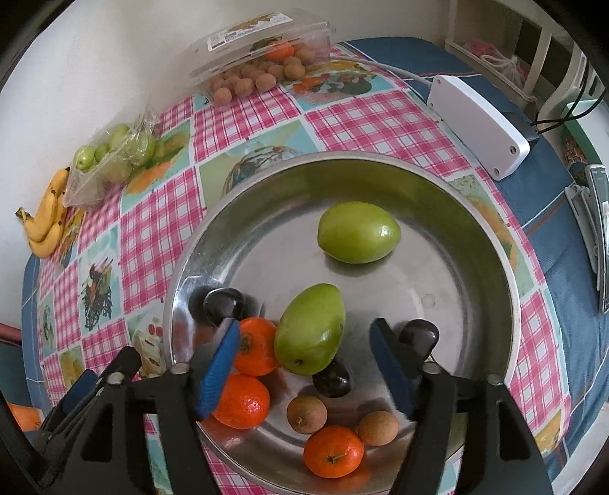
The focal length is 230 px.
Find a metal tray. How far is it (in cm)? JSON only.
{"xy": [447, 273], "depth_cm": 14.2}
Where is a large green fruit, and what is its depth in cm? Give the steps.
Position in the image: (309, 330)
Edge pixels: (280, 319), (340, 337)
Apparent span = sqrt((340 - 280)^2 + (337 - 319)^2) = 63 px
True span ≈ 3.4 cm
Depth = focal length * true span / apparent span = 230 * 3.4 / 63 = 12.4 cm
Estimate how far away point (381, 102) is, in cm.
19.7
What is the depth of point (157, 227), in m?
0.205
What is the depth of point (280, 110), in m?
0.215
